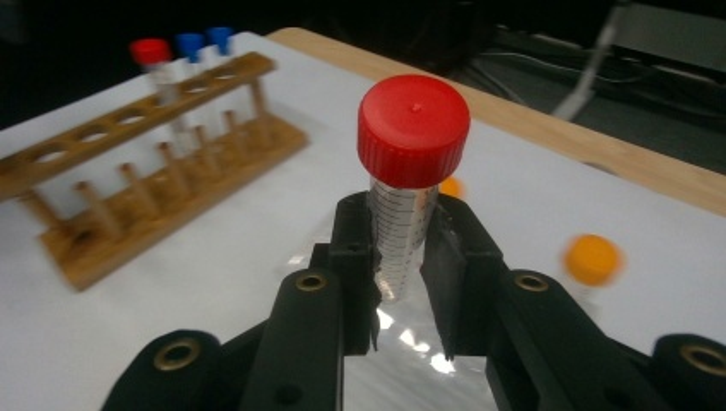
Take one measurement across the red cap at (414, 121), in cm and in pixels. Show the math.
Physical size ≈ 1.8 cm
Endpoints: (414, 76), (414, 187)
Apparent size = 187 - 76 = 111 px
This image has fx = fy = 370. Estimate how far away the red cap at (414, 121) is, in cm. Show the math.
Distance from the camera = focal length · physical size / apparent size = 370 · 1.8 / 111 = 6.0 cm
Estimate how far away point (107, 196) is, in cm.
35.0
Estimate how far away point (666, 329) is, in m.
0.256
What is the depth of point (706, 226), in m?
0.318
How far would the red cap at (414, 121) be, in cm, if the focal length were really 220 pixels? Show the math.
Distance from the camera = focal length · physical size / apparent size = 220 · 1.8 / 111 = 3.6 cm
